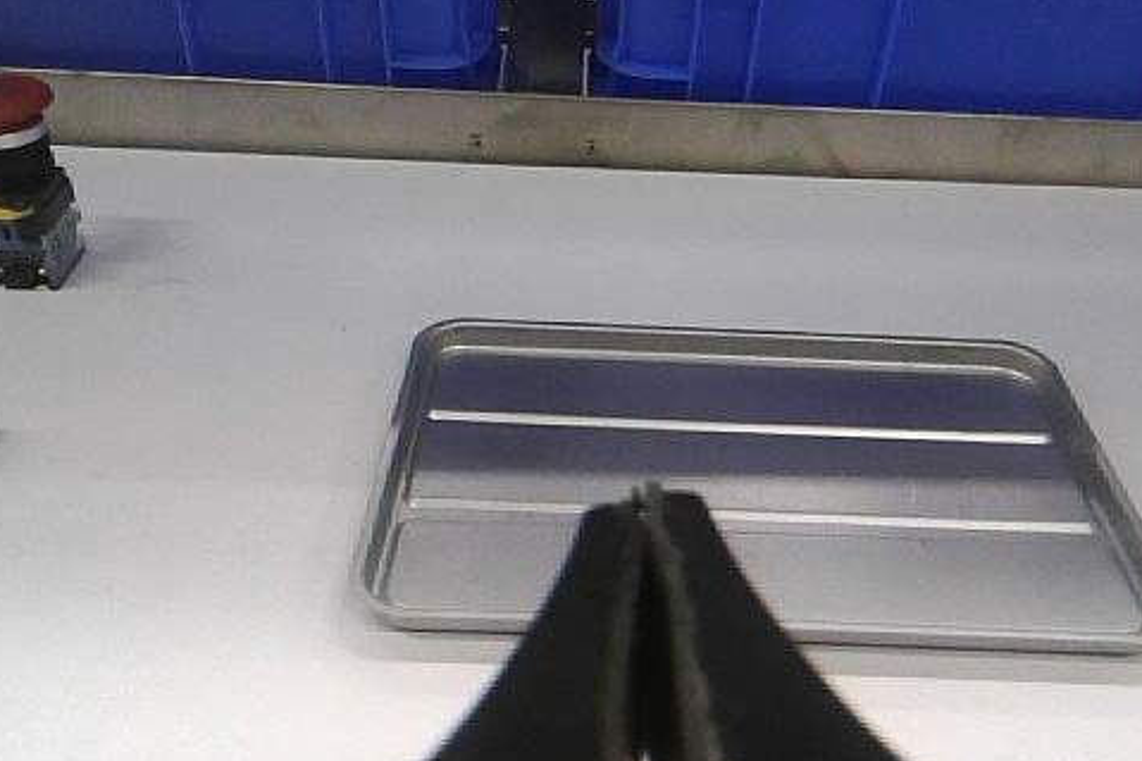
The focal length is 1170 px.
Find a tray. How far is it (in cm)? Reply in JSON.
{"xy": [914, 495], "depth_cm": 38.0}
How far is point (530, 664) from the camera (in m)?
0.084
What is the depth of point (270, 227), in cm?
51.1
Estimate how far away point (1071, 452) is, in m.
0.399
